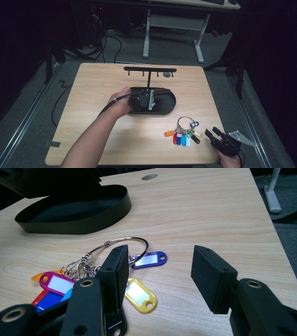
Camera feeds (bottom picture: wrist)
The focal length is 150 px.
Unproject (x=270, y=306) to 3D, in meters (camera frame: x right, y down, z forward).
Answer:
(0.046, 0.020, 0.056)

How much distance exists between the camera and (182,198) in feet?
0.981

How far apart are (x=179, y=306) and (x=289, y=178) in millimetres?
2189

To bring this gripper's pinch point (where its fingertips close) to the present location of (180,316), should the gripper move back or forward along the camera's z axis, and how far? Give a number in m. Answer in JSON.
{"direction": "forward", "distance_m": 0.021}

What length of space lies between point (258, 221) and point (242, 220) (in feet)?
0.059

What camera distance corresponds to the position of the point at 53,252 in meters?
0.258

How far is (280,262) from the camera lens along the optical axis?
150mm

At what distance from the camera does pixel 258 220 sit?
20.1 cm

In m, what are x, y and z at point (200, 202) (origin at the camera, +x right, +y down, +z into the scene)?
(0.093, -0.089, 0.271)

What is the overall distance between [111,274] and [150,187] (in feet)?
1.155

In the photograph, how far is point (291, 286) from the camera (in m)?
0.130

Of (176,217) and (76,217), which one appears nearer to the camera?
(176,217)

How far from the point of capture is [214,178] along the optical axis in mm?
339

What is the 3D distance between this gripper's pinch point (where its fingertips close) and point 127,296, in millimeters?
65

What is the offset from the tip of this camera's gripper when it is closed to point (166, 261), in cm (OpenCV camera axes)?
(1.4, 0.3, 7.2)

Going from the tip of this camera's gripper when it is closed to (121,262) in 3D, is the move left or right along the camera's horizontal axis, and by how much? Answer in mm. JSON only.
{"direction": "left", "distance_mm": 24}

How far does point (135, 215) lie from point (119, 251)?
203 mm

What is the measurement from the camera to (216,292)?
0.077 m

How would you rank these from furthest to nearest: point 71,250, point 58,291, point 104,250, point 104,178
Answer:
point 104,178
point 71,250
point 104,250
point 58,291

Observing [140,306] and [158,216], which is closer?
[140,306]

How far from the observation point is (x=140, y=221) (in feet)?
0.879

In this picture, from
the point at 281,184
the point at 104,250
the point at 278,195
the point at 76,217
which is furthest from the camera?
the point at 281,184

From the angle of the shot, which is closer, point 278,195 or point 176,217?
point 176,217

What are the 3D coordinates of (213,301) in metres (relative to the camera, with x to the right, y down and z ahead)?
(0.034, 0.026, 0.079)

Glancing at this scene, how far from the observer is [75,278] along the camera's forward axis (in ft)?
0.627

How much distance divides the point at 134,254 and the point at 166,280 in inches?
2.49

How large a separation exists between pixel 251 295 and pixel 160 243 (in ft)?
0.509
